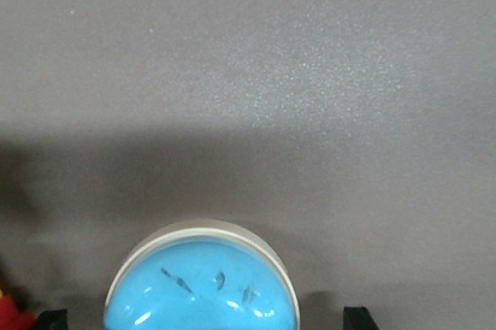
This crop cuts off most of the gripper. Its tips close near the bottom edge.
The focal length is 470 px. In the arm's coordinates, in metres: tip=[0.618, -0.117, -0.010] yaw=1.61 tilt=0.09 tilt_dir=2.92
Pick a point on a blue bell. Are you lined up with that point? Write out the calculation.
Blue bell: pixel (202, 326)
Going straight down, the gripper lands at: (205, 317)
Offset right in the image: about 0.001 m
Offset up in the image: about 0.014 m
Image right, in the arm's axes = (cos(yaw), sin(yaw)) = (cos(1.61), sin(1.61)) = (-0.039, 0.999)
Image up, in the arm's axes = (-sin(yaw), cos(yaw)) = (-0.999, -0.039)
Move = offset right * image right + offset up * image up = 0.001 * (-0.039, 0.999) + 0.014 * (-0.999, -0.039) = (-0.014, 0.000) m
Goal = tip + move = (0.618, -0.117) + (-0.014, 0.000) = (0.604, -0.117) m
Length of the move = sqrt((-0.014)^2 + 0.000^2) = 0.014 m
Lined up (within 0.02 m)? 0.014 < 0.02, so yes
